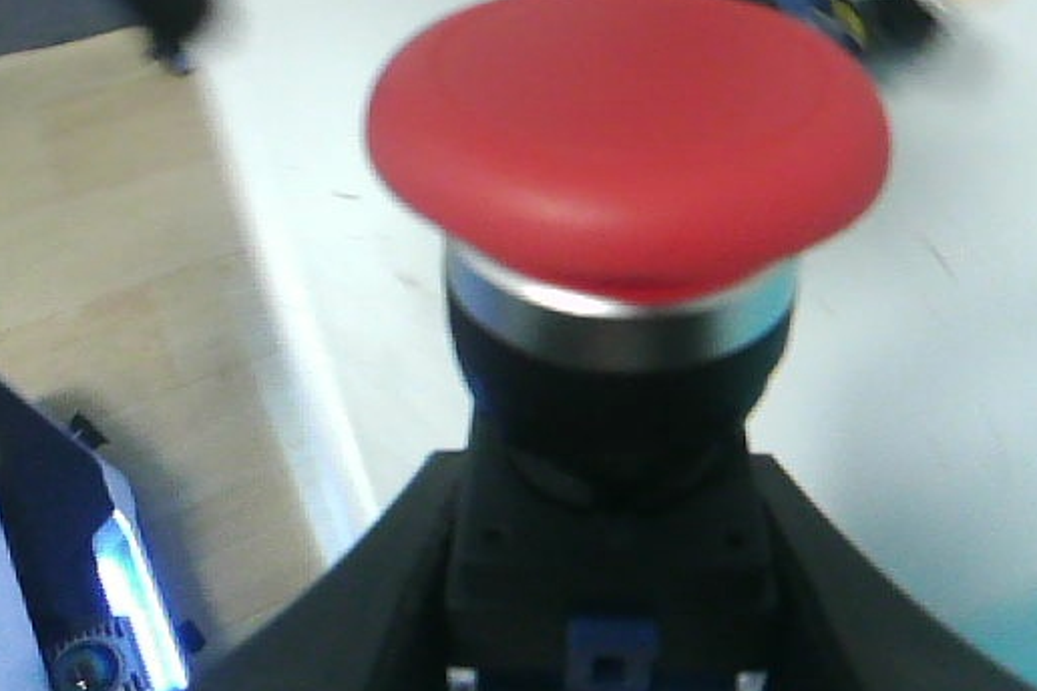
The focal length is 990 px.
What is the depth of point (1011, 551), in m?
0.329
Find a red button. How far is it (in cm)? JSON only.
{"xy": [642, 143], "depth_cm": 7.2}
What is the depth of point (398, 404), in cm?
31.5
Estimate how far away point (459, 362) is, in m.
0.088
